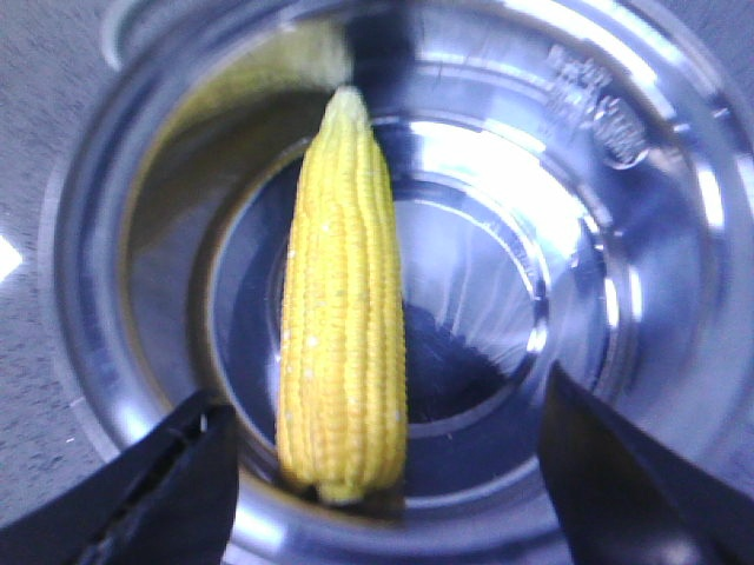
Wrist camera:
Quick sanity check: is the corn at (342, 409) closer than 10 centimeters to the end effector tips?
Yes

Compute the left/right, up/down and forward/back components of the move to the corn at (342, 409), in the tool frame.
Left by 1.4 centimeters; down by 4.5 centimeters; forward by 7.3 centimeters

